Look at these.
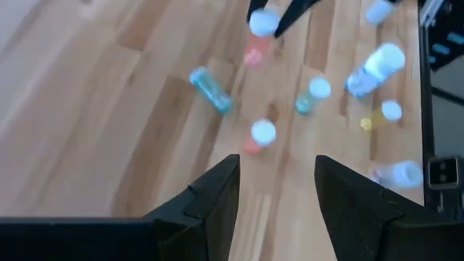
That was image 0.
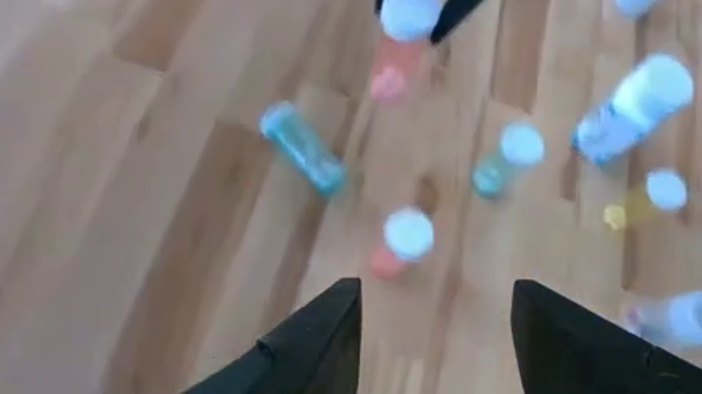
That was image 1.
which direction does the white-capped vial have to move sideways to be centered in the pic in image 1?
left

